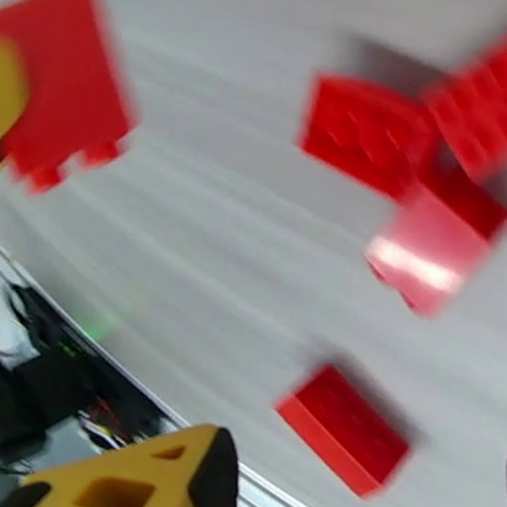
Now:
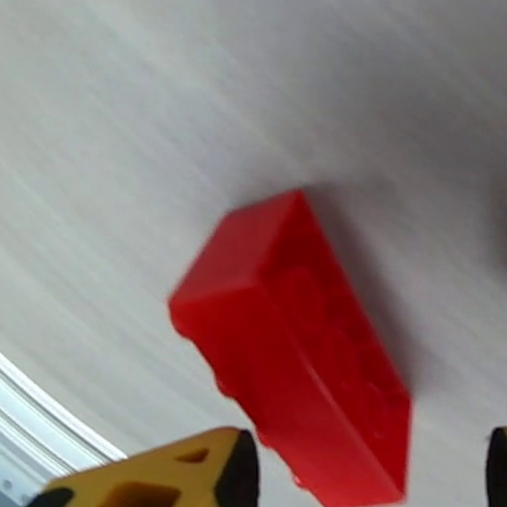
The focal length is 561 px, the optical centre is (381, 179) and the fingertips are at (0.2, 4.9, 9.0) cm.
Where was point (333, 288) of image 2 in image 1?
[350, 401]
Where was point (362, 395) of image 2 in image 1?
[361, 441]
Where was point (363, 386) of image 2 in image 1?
[364, 438]
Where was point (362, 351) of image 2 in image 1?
[369, 425]
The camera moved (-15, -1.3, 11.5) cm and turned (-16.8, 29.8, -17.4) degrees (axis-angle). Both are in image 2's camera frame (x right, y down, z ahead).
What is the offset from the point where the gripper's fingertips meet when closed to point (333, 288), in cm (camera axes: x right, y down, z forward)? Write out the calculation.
In image 1: (350, 401)
Lens distortion: small
Without the rotation = (350, 401) rotated by (16.8, -29.8, 17.4) degrees = (-19, 181)
Disparity in x = -19 − 333 = -352 px
Pixels from centre = -19 − 381 = -400 px
Depth = (focal length × move right − pixels from centre × move ahead) ÷ disparity = (561 × (-15) − (-400) × 11.5) ÷ (-352) = (-8415 − (-4600)) ÷ (-352) = -3815 ÷ (-352) = 10.8 cm
Right of the camera = (x − centre x) × depth ÷ focal length = (333 − 381) × 10.8 ÷ 561 = -0.9 cm
Down from the camera = (y − centre y) × depth ÷ focal length = (288 − 179) × 10.8 ÷ 561 = 2.1 cm
Offset = (right, down, depth) − fingertips = (-0.9, 2.1, 10.8) − (0.2, 4.9, 9.0) = (-1.1, -2.8, 1.8) cm
Between the fingers? no
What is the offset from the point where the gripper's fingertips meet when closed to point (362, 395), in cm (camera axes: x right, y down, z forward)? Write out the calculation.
In image 1: (361, 441)
Lens distortion: small
Without the rotation = (361, 441) rotated by (16.8, -29.8, 17.4) degrees = (-14, 224)
Disparity in x = -14 − 362 = -376 px
Pixels from centre = -14 − 381 = -395 px
Depth = (focal length × move right − pixels from centre × move ahead) ÷ disparity = (561 × (-15) − (-395) × 11.5) ÷ (-376) = (-8415 − (-4542.5)) ÷ (-376) = -3872.5 ÷ (-376) = 10.3 cm
Right of the camera ≈ -0.4 cm
Down from the camera ≈ 4.2 cm
Offset = (right, down, depth) − fingertips = (-0.4, 4.2, 10.3) − (0.2, 4.9, 9.0) = (-0.6, -0.7, 1.3) cm
Between the fingers? maybe
